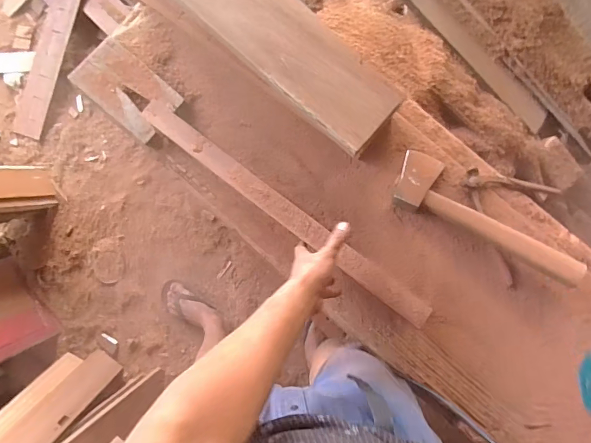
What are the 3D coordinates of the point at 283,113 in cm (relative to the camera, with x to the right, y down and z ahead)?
(-2.4, -20.9, 76.8)

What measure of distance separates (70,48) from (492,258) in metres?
1.45

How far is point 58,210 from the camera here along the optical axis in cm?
137.4

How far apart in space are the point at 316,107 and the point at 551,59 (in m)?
0.64

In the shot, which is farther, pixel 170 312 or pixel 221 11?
pixel 170 312

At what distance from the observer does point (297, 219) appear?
2.135 ft

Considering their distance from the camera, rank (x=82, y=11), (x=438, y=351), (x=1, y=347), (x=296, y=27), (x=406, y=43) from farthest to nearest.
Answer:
1. (x=82, y=11)
2. (x=1, y=347)
3. (x=406, y=43)
4. (x=438, y=351)
5. (x=296, y=27)

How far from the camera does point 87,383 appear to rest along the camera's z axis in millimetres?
1279

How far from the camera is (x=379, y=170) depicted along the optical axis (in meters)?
0.76

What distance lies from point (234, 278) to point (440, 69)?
921 mm

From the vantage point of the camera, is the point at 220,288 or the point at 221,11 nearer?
the point at 221,11

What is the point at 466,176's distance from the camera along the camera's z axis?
2.472 feet

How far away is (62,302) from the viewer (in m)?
1.36

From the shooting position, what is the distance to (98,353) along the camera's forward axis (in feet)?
4.57

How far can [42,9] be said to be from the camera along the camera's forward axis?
1.39m

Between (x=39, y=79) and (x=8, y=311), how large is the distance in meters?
0.78

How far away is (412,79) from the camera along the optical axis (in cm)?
80.9

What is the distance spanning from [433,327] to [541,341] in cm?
19.5

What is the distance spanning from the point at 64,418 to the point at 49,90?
106.1cm

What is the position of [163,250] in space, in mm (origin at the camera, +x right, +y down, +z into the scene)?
(-461, 102, 1391)

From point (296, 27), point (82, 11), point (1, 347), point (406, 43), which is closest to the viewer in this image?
point (296, 27)

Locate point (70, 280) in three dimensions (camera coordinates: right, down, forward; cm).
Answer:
(-77.8, 20.4, 137.5)

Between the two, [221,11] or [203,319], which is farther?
[203,319]
